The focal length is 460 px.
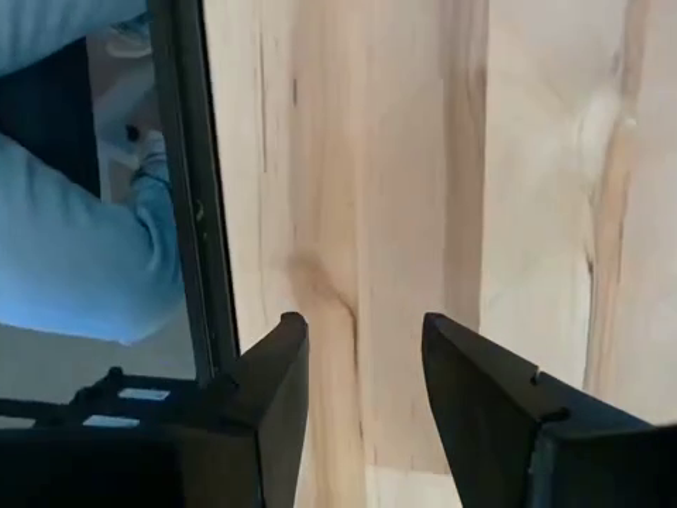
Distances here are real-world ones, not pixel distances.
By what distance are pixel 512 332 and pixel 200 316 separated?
12.0 cm

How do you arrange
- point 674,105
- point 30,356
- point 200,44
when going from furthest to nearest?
point 30,356 > point 200,44 > point 674,105

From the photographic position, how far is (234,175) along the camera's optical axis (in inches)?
6.70

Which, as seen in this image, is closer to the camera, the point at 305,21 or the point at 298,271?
the point at 305,21

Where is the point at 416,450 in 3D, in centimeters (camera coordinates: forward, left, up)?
(18.4, -3.1, -7.9)

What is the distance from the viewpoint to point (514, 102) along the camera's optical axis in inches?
5.68

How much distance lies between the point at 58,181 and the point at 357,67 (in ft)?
1.606

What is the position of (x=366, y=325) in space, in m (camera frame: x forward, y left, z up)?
(0.174, -0.010, -0.027)

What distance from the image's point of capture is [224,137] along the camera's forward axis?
0.167 m

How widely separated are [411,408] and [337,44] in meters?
0.136

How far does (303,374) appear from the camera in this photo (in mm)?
89

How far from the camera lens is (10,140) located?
51.7 centimetres

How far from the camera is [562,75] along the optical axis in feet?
0.458

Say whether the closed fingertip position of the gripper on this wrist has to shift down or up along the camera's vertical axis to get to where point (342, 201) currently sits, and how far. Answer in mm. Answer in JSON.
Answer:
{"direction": "up", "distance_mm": 37}

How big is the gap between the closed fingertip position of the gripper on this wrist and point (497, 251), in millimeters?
69

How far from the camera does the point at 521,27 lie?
0.139 metres

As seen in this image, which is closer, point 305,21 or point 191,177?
point 305,21

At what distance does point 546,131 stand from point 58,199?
52.0 cm

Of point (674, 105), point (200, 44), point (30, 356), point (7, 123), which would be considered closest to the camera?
point (674, 105)

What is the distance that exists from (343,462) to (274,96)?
149 mm

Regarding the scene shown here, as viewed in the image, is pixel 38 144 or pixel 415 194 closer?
pixel 415 194

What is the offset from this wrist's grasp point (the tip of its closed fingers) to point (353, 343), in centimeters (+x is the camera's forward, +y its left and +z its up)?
(6.8, 0.3, -1.6)

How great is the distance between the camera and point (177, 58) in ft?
0.533

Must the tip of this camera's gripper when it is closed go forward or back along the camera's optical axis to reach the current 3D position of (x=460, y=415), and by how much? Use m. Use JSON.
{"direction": "back", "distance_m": 0.026}

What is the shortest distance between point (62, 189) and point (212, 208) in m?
0.433

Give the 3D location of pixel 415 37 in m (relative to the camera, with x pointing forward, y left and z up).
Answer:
(0.145, -0.024, 0.069)

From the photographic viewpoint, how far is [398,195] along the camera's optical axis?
15.9 cm
